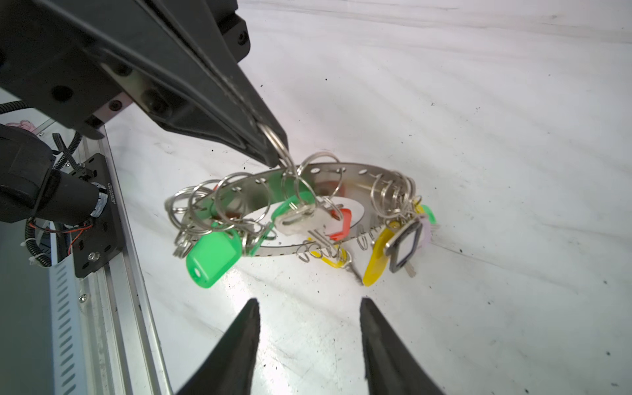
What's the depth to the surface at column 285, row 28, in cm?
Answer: 42.3
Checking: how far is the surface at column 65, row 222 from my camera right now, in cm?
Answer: 30.6
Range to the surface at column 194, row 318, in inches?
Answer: 9.8
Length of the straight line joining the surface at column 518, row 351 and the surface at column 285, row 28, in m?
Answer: 0.521
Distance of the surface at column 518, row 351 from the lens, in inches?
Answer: 7.0
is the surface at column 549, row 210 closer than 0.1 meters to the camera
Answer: no
